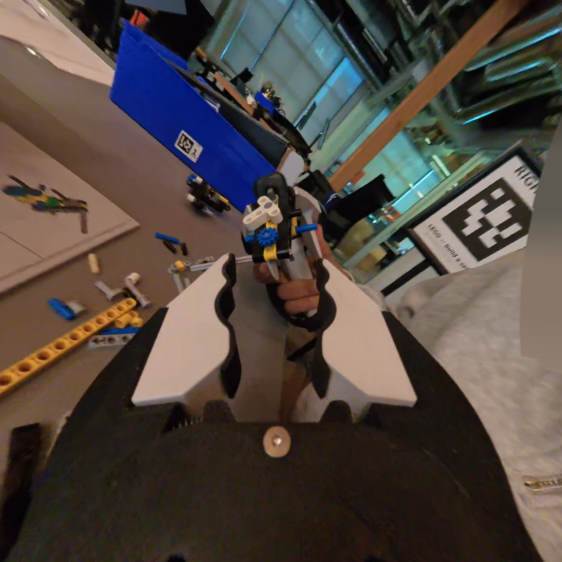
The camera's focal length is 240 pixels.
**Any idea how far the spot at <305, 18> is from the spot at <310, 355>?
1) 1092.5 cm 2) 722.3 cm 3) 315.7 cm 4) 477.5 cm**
2

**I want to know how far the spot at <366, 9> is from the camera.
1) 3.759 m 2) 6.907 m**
1

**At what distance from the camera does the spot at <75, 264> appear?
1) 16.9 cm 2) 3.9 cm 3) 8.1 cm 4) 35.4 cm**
1

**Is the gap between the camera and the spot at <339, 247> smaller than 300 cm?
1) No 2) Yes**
1

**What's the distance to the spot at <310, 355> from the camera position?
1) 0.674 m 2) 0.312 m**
2

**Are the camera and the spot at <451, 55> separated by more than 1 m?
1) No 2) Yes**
2

